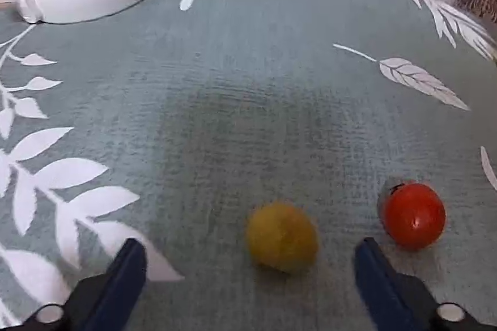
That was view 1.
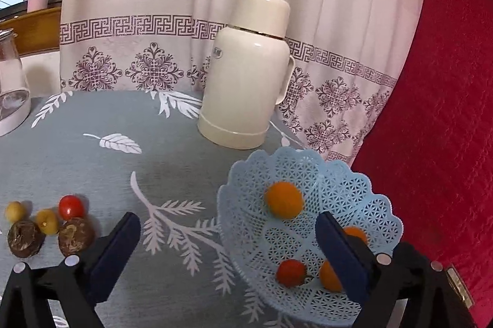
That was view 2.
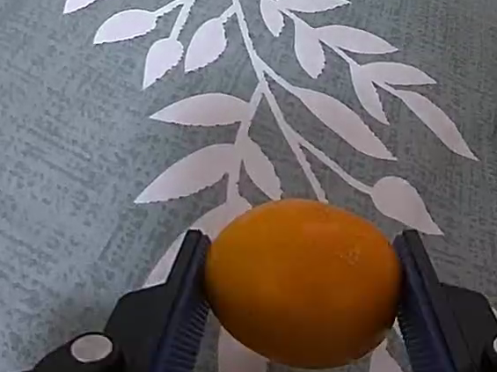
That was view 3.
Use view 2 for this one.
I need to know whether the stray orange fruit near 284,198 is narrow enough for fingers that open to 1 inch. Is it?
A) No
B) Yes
A)
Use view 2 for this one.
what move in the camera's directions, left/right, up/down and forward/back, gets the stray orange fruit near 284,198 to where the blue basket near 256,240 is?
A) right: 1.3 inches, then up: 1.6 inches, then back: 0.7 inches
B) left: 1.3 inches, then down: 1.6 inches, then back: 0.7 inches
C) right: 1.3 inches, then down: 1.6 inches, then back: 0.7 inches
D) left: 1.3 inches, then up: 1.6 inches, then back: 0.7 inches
B)
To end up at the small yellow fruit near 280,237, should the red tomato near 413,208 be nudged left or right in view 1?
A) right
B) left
B)
